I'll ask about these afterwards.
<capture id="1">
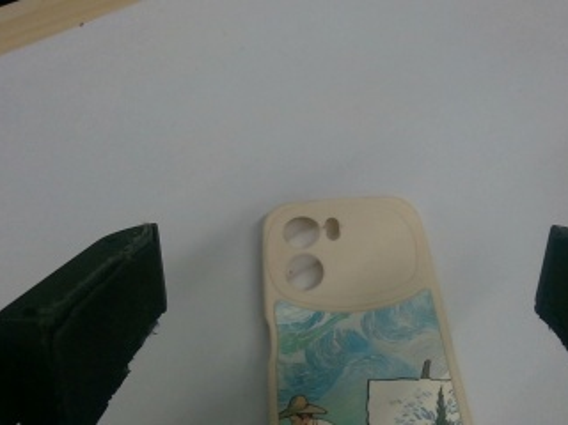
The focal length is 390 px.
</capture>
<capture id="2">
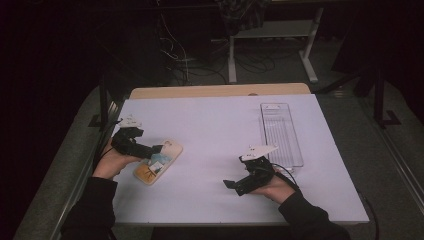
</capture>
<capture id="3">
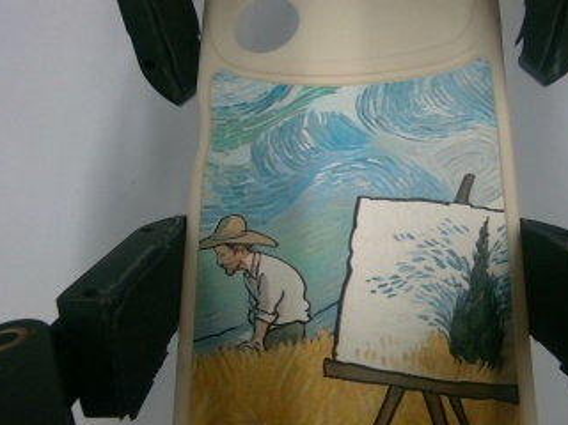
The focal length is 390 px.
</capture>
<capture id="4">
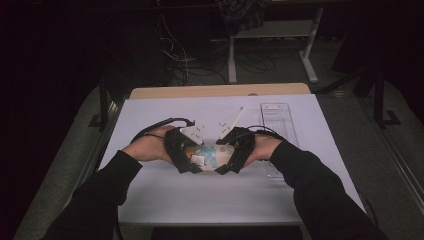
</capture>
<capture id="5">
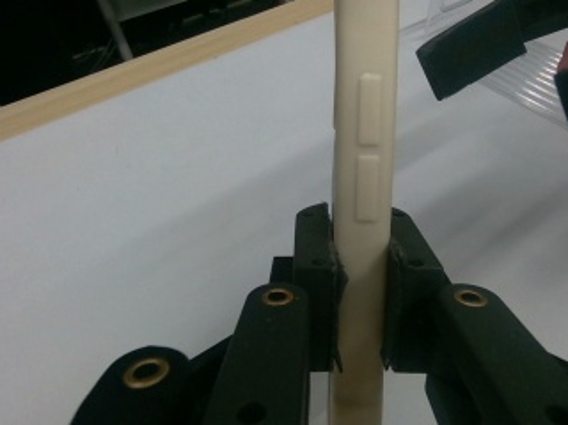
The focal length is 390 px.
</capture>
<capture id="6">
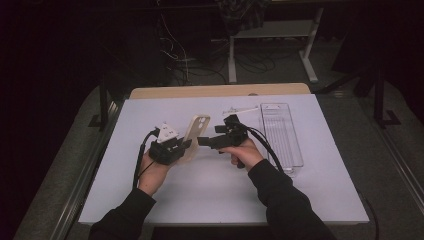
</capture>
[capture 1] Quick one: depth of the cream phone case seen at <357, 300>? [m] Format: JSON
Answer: {"result_m": 0.176}
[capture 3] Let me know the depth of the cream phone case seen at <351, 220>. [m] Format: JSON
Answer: {"result_m": 0.078}
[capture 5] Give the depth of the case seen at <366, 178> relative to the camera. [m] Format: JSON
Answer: {"result_m": 0.080}
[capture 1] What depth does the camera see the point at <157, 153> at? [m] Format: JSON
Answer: {"result_m": 0.235}
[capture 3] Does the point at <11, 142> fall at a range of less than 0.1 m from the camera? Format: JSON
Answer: {"result": false}
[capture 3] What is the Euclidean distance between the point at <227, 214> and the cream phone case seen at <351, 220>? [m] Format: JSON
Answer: {"result_m": 0.026}
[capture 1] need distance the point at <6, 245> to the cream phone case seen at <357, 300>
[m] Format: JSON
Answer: {"result_m": 0.182}
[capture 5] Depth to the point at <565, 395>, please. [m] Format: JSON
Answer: {"result_m": 0.046}
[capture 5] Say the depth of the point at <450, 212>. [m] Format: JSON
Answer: {"result_m": 0.228}
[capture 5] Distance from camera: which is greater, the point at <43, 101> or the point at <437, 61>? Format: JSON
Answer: {"result": "point at <43, 101>"}
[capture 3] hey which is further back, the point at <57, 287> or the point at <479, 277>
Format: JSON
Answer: {"result": "point at <57, 287>"}
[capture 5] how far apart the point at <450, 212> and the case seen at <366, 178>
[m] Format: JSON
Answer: {"result_m": 0.170}
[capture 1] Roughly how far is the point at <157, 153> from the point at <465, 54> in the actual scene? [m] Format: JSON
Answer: {"result_m": 0.226}
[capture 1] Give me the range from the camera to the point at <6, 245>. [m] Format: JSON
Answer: {"result_m": 0.210}
